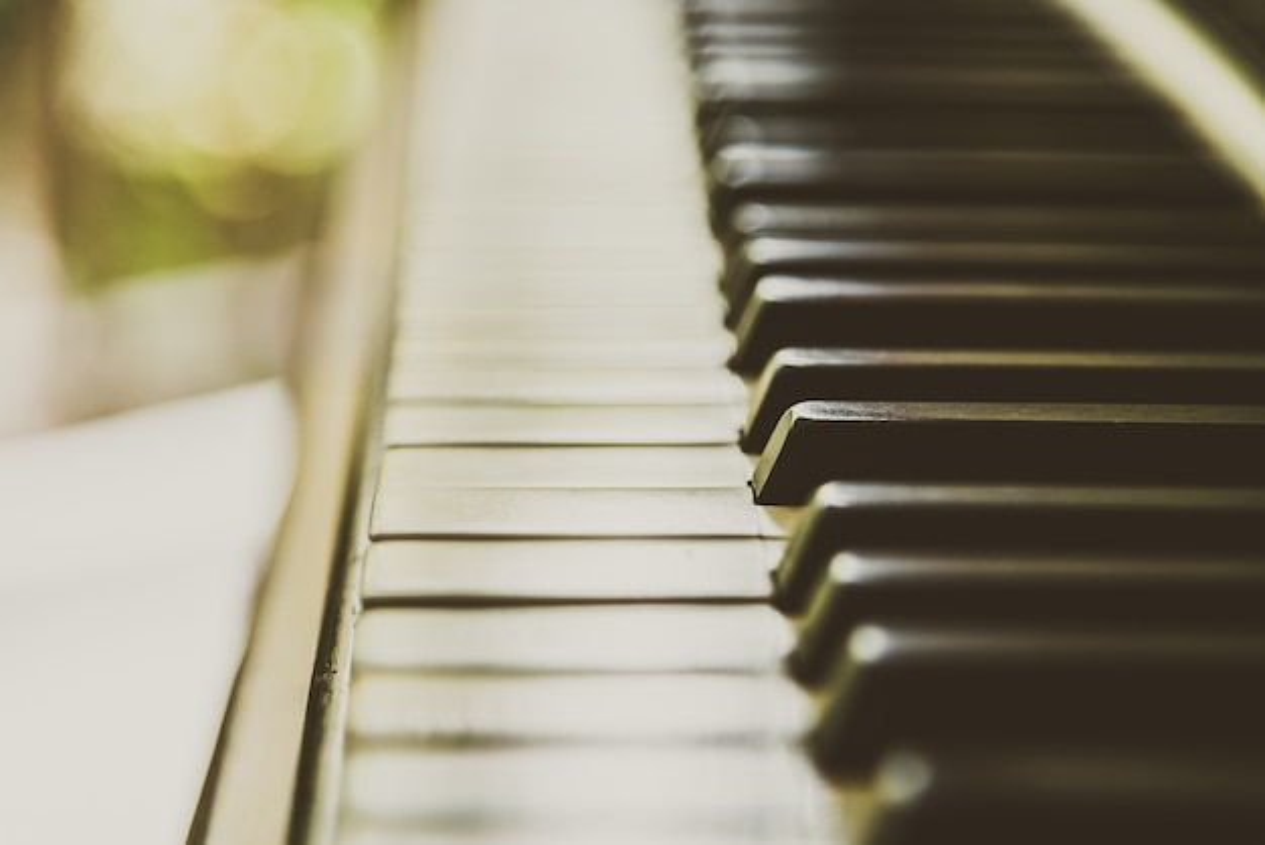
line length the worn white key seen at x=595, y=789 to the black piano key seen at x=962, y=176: 5.7 inches
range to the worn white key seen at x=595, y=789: 8.2 inches
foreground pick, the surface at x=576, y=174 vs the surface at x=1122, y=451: The surface at x=1122, y=451
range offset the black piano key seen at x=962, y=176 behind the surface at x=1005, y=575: 3.9 inches
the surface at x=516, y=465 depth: 10.1 inches
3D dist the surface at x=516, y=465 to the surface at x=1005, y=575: 2.7 inches
